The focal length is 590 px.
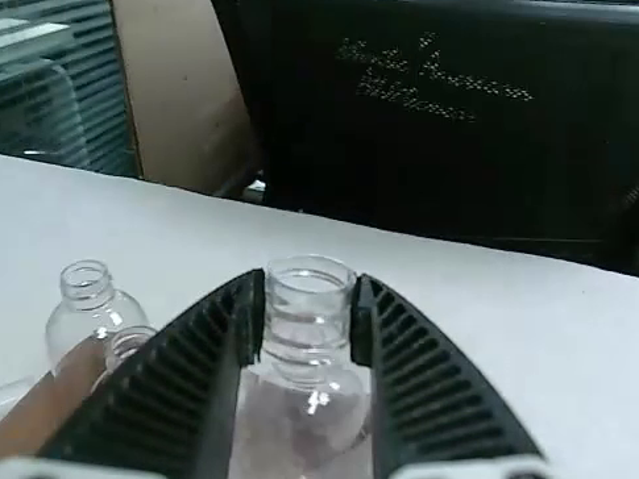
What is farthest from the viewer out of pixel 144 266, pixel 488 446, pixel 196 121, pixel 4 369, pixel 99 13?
pixel 196 121

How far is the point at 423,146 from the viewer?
541 mm

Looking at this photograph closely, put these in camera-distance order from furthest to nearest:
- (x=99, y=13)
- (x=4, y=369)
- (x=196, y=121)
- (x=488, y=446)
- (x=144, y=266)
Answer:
(x=196, y=121), (x=99, y=13), (x=144, y=266), (x=4, y=369), (x=488, y=446)

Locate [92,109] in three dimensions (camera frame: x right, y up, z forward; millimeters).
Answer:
(-455, 261, 1198)

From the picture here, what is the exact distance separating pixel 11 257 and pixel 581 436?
1.481ft

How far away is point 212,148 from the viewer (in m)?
1.602

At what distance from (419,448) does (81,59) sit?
1218 millimetres

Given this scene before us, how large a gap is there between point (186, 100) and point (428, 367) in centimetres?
143.1

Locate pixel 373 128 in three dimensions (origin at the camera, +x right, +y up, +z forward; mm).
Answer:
(50, 103, 548)

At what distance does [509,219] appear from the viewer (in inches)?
22.38

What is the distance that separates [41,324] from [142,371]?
0.359 m

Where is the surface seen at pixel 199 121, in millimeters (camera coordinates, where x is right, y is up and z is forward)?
(-308, 303, 1522)

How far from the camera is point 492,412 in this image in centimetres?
9.4

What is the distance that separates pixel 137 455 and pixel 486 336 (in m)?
0.376

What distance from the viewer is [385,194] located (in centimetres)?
59.7

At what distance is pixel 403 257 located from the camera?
527 mm

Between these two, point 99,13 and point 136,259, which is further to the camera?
point 99,13

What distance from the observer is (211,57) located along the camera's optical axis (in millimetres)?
1516

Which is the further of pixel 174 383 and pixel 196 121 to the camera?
pixel 196 121

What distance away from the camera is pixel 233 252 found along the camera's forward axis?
0.524m

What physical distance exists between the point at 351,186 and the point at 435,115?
12.7 cm

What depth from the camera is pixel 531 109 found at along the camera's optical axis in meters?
0.478

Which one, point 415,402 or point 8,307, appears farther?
point 8,307
